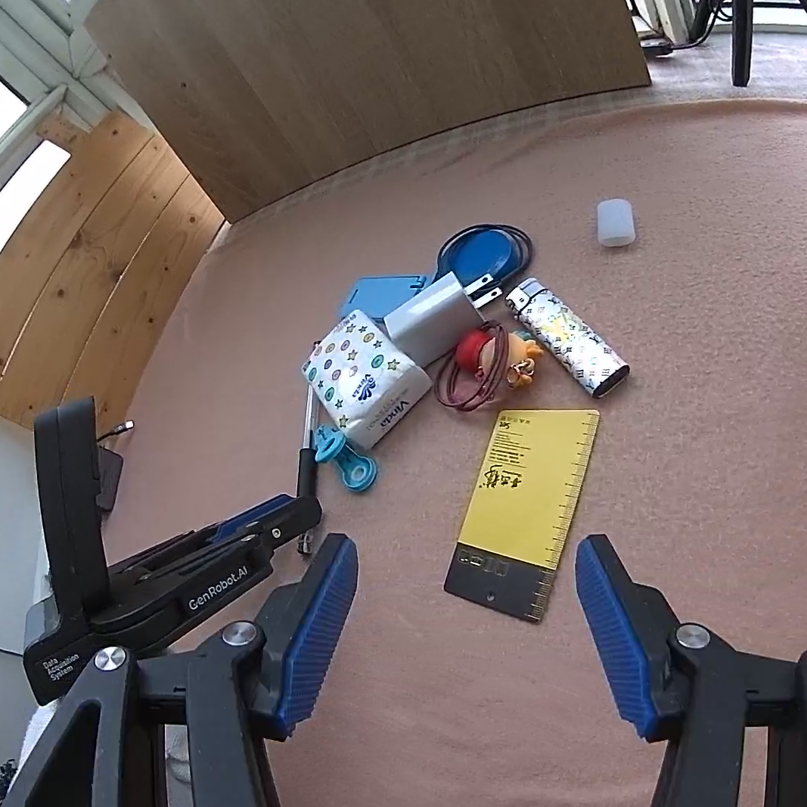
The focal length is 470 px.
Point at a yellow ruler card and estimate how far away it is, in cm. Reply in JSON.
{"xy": [527, 507], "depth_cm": 20.5}
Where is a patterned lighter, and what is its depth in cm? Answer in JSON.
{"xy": [568, 341], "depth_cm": 22.0}
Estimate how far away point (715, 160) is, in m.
0.237
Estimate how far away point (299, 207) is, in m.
0.459
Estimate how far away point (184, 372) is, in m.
0.418
